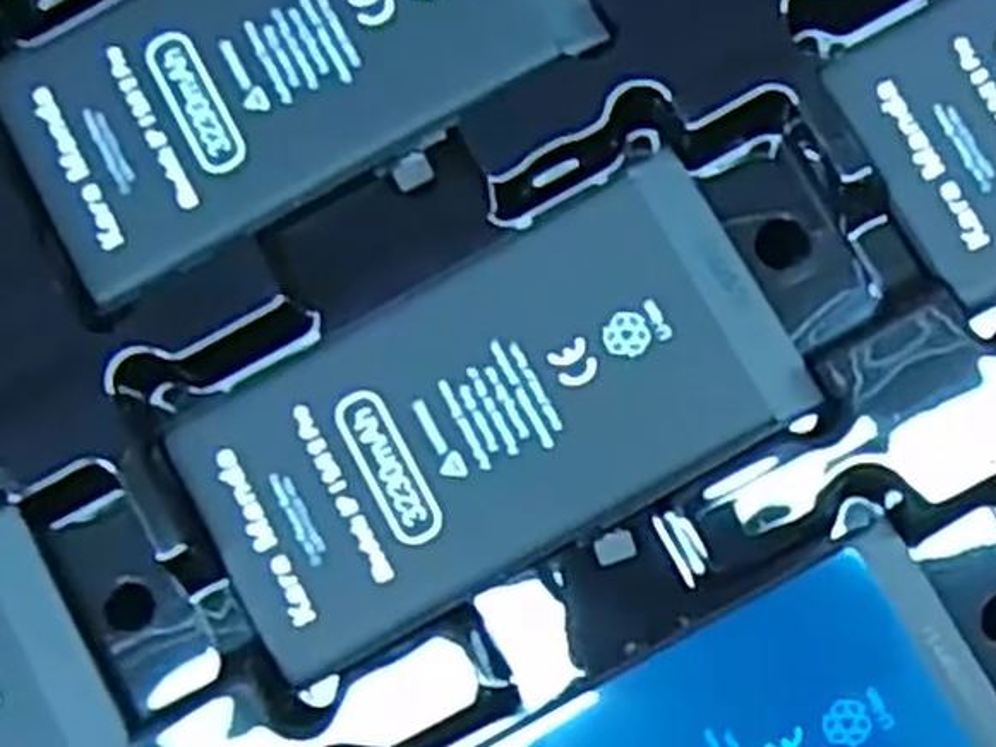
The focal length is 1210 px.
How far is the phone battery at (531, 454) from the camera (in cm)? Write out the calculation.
Opposite edges: (228, 576), (758, 281)
Physical size ≈ 8.7 cm
Apparent size = √((758 − 228)² + (576 − 281)²) = 607 px
Distance = focal length × physical size ÷ apparent size = 1210 × 8.7 ÷ 607 = 17.3 cm
